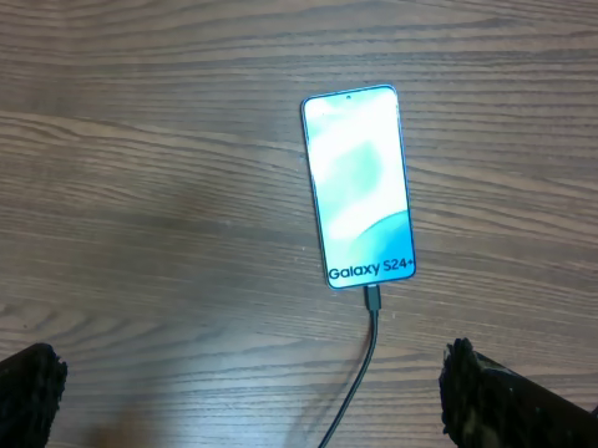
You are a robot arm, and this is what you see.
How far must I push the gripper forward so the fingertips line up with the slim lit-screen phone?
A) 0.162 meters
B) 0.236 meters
B
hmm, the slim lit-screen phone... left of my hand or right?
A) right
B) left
A
